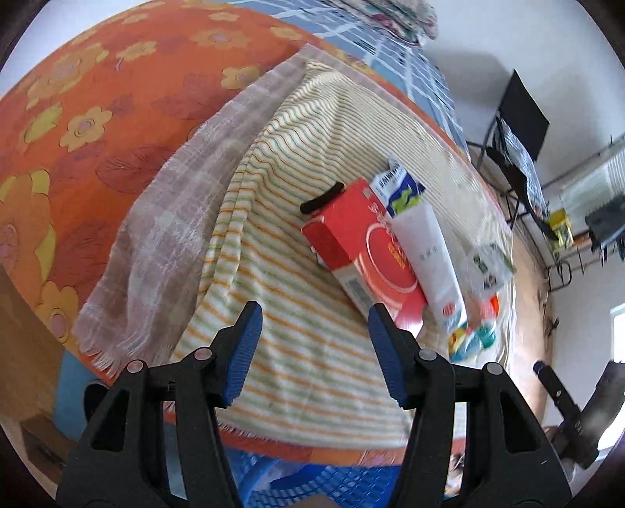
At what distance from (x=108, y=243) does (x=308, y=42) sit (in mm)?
488

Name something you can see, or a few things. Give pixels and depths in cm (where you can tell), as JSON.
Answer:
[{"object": "tube", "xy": [434, 254], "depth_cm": 18.9}, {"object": "checked towel", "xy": [175, 242], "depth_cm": 13.7}, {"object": "red box", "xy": [363, 250], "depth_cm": 16.7}, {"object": "orange floral sheet", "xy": [97, 136]}, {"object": "blue mesh basket", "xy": [332, 480]}]

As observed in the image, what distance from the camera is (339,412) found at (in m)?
0.163

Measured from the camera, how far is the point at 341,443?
0.155 meters

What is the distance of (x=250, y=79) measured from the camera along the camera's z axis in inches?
9.70

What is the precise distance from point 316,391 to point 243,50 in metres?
0.438

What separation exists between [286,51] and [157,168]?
0.313 m

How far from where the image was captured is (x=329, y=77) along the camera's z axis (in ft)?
0.963

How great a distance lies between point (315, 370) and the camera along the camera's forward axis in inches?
6.52

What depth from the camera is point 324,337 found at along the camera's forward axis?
0.176 m

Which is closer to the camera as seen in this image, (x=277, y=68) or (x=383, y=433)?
(x=383, y=433)

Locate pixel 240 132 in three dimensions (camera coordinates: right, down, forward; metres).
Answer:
(-0.070, -0.108, 0.202)

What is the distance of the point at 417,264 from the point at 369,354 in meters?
0.088

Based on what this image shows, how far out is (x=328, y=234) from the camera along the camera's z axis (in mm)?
156

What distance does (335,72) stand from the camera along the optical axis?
12.08 inches

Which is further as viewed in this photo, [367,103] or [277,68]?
[367,103]

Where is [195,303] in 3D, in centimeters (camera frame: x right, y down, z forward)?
(-7.5, 3.6, 13.6)

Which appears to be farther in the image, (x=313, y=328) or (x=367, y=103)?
(x=367, y=103)
